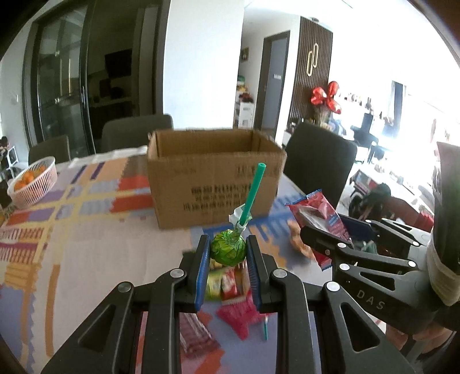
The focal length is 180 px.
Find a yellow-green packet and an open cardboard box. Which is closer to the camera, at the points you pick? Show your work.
Yellow-green packet: pixel (214, 283), depth ~ 22.9 cm
Open cardboard box: pixel (212, 184), depth ~ 28.4 cm
Comparison: 22.9 < 28.4
Answer: yellow-green packet
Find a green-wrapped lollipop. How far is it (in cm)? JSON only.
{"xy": [228, 250], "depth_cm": 11.2}
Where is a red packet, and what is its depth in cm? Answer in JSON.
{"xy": [316, 213], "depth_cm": 16.3}
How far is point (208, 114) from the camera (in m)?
1.37
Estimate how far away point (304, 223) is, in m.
0.16
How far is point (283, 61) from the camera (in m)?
2.41
